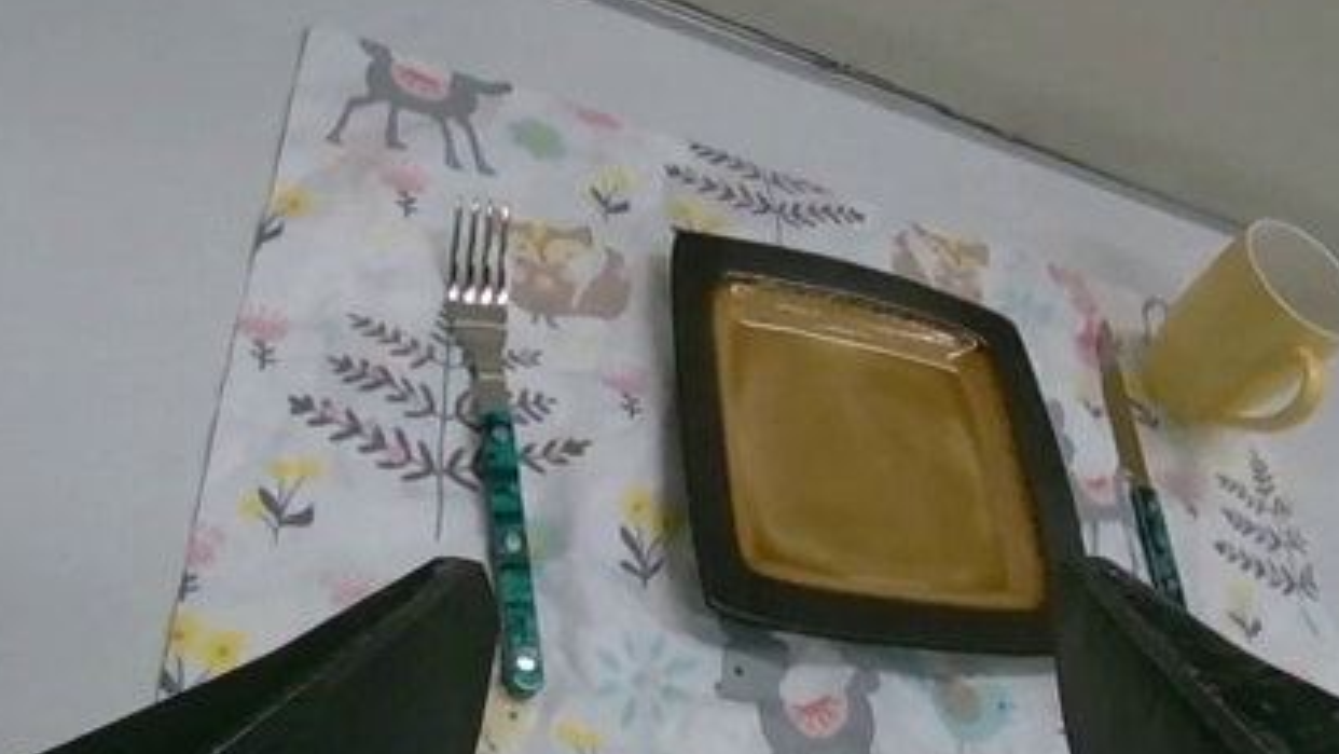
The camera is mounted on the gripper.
<question>Pulling the plate at column 874, row 470 to centre it in the picture: is the leading edge its right or left side?</question>
<answer>Left</answer>
<question>Looking at this photo directly, which side of the picture is the pale yellow cup on, right or left?</question>
<answer>Right</answer>
